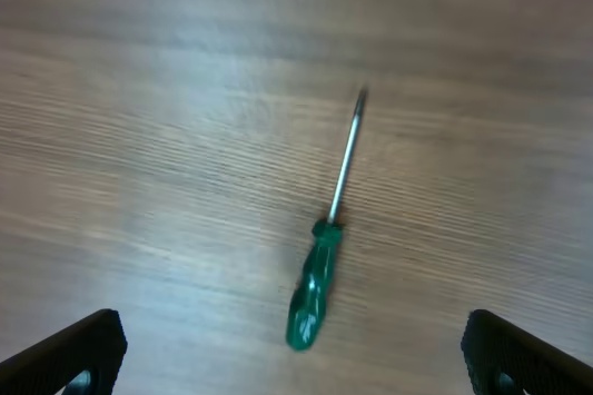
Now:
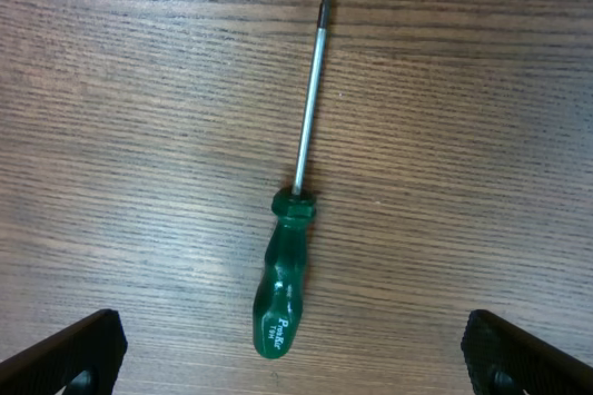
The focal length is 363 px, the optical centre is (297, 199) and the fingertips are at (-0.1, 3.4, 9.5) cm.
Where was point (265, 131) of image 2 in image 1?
[311, 179]
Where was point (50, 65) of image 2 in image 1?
[174, 123]
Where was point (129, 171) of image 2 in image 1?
[211, 199]
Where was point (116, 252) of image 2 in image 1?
[189, 259]
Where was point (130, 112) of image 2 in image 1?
[221, 159]
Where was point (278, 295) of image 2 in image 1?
[310, 294]
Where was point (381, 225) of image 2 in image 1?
[387, 253]
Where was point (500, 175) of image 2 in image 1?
[475, 222]
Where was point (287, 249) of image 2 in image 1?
[320, 261]
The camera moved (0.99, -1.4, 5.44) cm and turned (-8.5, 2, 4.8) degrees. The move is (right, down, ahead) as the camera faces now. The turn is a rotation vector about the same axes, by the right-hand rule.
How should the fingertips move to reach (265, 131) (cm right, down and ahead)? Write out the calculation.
Same point in image 1: (311, 179)
Lens distortion: small
Corrected for the turn = (311, 179) rotated by (8.5, -2, -4.8) degrees = (294, 124)
Disparity in x = 294 - 265 = 29 px
Pixels from centre = 294 - 297 = -3 px
Depth = (focal length * move right - pixels from centre * move ahead) / disparity = (363 * 0.99 - (-3) * 5.44) / 29 = (359.37 - (-16.32)) / 29 = 375.69 / 29 = 13.0 cm
Right of the camera = (x - centre x) * depth / focal length = (265 - 297) * 13.0 / 363 = -1.1 cm
Down from the camera = (y - centre y) * depth / focal length = (131 - 199) * 13.0 / 363 = -2.4 cm
Offset = (right, down, depth) - fingertips = (-1.1, -2.4, 13.0) - (-0.1, 3.4, 9.5) = (-1.0, -5.8, 3.5) cm
Would closing now pinch that exact spot? no
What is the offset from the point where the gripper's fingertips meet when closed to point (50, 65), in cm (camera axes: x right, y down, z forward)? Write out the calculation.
Same point in image 1: (174, 123)
Lens distortion: small
Corrected for the turn = (174, 123) rotated by (8.5, -2, -4.8) degrees = (146, 75)
Disparity in x = 146 - 50 = 96 px
Pixels from centre = 146 - 297 = -151 px
Depth = (focal length * move right - pixels from centre * move ahead) / disparity = (363 * 0.99 - (-151) * 5.44) / 96 = (359.37 - (-821.44)) / 96 = 1180.81 / 96 = 12.3 cm
Right of the camera = (x - centre x) * depth / focal length = (50 - 297) * 12.3 / 363 = -8.4 cm
Down from the camera = (y - centre y) * depth / focal length = (65 - 199) * 12.3 / 363 = -4.5 cm
Offset = (right, down, depth) - fingertips = (-8.4, -4.5, 12.3) - (-0.1, 3.4, 9.5) = (-8.3, -7.9, 2.8) cm
Would closing now pinch that exact spot? no
